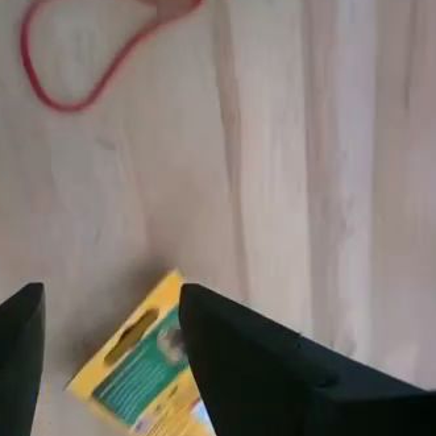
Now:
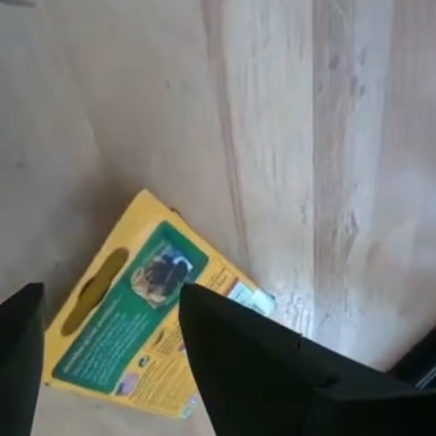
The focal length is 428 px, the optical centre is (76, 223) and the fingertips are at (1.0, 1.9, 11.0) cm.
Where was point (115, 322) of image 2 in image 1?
[142, 366]
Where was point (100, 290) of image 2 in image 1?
[134, 339]
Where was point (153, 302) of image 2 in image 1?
[171, 360]
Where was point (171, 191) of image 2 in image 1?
[195, 274]
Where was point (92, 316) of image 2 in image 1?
[127, 356]
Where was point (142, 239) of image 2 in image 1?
[170, 306]
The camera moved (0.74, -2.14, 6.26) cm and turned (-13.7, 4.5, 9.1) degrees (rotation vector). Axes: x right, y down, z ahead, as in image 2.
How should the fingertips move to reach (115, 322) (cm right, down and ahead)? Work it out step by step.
Match in image 1: (142, 366)
Lens distortion: small
Without the rotation = (142, 366) rotated by (13.7, -4.5, -9.1) degrees = (118, 249)
Shift in y = 249 - 322 = -73 px
Pixels from centre = 249 - 223 = 26 px
Depth = (focal length * move down - pixels from centre * move ahead) / shift = (428 * (-2.14) - 26 * 6.26) / (-73) = (-915.92 - 162.76) / (-73) = -1078.68 / (-73) = 14.8 cm
Right of the camera = (x - centre x) * depth / focal length = (115 - 76) * 14.8 / 428 = 1.3 cm
Down from the camera = (y - centre y) * depth / focal length = (322 - 223) * 14.8 / 428 = 3.4 cm
Offset = (right, down, depth) - fingertips = (1.3, 3.4, 14.8) - (1.0, 1.9, 11.0) = (0.3, 1.5, 3.8) cm
Is that point where the fingertips would close? no
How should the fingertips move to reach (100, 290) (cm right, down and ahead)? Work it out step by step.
Match in image 1: (134, 339)
Lens distortion: small
Without the rotation = (134, 339) rotated by (13.7, -4.5, -9.1) degrees = (108, 226)
Shift in y = 226 - 290 = -64 px
Pixels from centre = 226 - 223 = 3 px
Depth = (focal length * move down - pixels from centre * move ahead) / shift = (428 * (-2.14) - 3 * 6.26) / (-64) = (-915.92 - 18.78) / (-64) = -934.7 / (-64) = 14.6 cm
Right of the camera = (x - centre x) * depth / focal length = (100 - 76) * 14.6 / 428 = 0.8 cm
Down from the camera = (y - centre y) * depth / focal length = (290 - 223) * 14.6 / 428 = 2.3 cm
Offset = (right, down, depth) - fingertips = (0.8, 2.3, 14.6) - (1.0, 1.9, 11.0) = (-0.2, 0.4, 3.6) cm
Is that point where the fingertips would close? no
